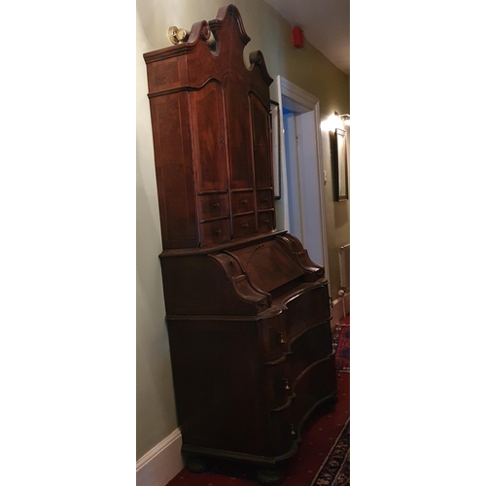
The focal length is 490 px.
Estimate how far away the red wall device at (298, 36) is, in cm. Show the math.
Edge pixels: (297, 26), (299, 48)
True span ≈ 17.6 cm
Span in the image = √((299 − 297)² + (48 − 26)²) = 22 px
Distance from the camera = focal length × true span / span in the image = 490 × 17.6 / 22 = 392.0 cm
